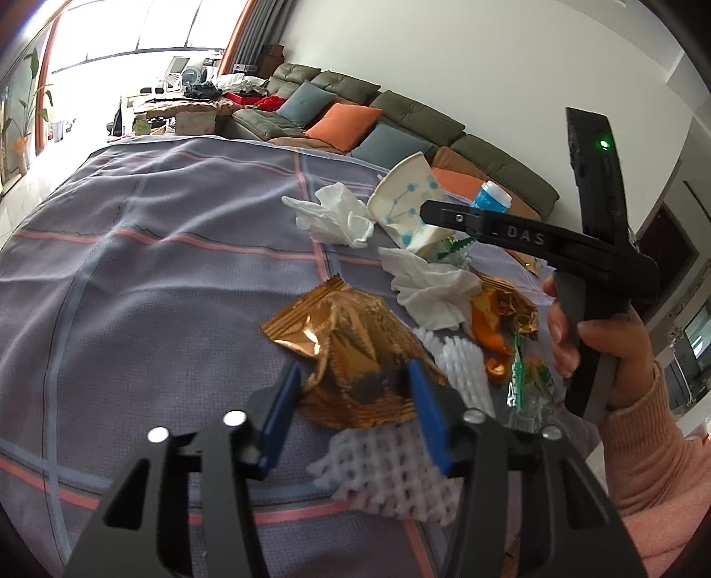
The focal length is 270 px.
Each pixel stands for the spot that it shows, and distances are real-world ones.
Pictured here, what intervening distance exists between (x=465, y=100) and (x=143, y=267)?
199.5cm

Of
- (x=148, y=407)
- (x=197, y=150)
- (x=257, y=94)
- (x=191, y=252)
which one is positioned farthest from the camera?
(x=257, y=94)

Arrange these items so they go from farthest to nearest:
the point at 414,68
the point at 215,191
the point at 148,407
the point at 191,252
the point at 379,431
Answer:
the point at 414,68, the point at 215,191, the point at 191,252, the point at 379,431, the point at 148,407

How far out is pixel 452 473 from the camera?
63 mm

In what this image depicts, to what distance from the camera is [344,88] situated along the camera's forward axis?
5.581 feet

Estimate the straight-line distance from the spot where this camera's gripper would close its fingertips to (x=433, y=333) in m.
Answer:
0.08

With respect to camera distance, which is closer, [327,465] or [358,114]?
[327,465]

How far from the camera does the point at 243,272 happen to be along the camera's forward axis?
0.15 metres

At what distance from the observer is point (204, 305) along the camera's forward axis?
0.13 meters

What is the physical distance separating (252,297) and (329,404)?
75mm

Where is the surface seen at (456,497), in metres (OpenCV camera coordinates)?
(0.050, 0.102, 0.103)

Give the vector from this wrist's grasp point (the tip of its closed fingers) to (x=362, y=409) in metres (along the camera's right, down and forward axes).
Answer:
(0.002, 0.014, -0.021)

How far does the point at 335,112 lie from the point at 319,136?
0.749 ft

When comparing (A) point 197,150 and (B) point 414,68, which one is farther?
(B) point 414,68

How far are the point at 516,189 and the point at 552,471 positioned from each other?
156.5 cm

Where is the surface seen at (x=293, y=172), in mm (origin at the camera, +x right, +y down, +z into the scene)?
(-70, -136, 274)

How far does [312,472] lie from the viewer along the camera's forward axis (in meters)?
0.10

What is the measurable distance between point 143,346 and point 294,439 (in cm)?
8.2

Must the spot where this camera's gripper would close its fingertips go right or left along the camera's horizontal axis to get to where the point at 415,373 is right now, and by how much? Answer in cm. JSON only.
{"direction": "right", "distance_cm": 2.4}

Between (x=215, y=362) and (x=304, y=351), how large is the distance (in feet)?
0.14

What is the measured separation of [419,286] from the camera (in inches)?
8.24

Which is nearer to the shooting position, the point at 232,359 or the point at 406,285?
the point at 232,359

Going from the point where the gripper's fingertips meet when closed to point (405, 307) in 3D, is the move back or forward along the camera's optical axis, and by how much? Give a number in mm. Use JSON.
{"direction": "forward", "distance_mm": 61}

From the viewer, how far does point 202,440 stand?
6.1cm

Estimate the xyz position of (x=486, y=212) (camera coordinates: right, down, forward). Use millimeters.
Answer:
(74, -48, 139)

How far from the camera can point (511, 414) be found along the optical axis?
0.16 metres

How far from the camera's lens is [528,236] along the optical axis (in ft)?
0.41
